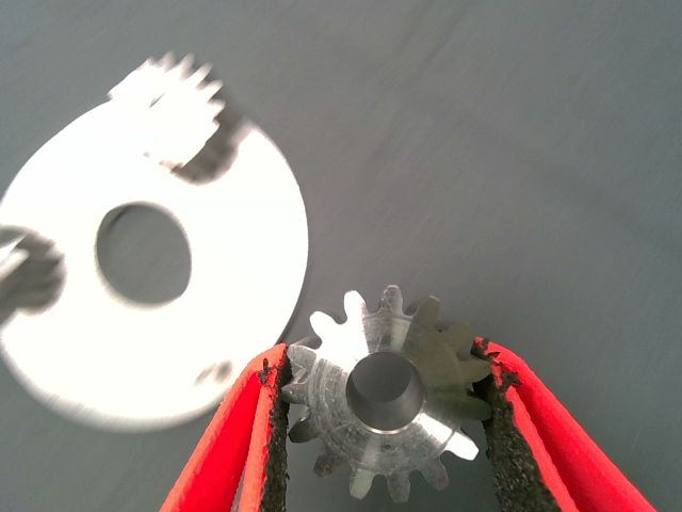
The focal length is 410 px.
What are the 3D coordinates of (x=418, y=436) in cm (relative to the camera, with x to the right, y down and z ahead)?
(1.3, 3.5, 7.6)

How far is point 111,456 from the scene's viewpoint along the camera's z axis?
181 millimetres

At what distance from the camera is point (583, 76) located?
0.617ft

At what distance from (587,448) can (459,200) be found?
133mm

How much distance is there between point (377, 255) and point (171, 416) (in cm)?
11.5

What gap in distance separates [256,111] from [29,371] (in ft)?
0.509

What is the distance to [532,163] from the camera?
0.183 m

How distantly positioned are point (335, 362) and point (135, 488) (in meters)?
0.159

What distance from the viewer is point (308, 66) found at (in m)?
0.195

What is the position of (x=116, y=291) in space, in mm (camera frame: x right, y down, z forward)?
(-105, 19, 185)

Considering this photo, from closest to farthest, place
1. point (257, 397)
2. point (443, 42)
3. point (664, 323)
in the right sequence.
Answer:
point (257, 397), point (664, 323), point (443, 42)

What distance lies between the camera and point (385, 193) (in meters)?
0.187

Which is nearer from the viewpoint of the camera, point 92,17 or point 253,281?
point 253,281

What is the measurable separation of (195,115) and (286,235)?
6.4 centimetres

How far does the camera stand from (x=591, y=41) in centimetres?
19.1

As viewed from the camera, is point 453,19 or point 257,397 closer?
point 257,397

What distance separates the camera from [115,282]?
0.186 m

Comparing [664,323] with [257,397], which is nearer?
[257,397]

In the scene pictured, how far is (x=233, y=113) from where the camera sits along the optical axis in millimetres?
191

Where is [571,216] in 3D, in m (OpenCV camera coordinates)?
(0.098, -0.015, 0.178)

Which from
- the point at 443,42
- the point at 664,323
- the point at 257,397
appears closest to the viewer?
the point at 257,397

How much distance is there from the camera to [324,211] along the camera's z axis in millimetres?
187

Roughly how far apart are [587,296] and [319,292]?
11.6 cm
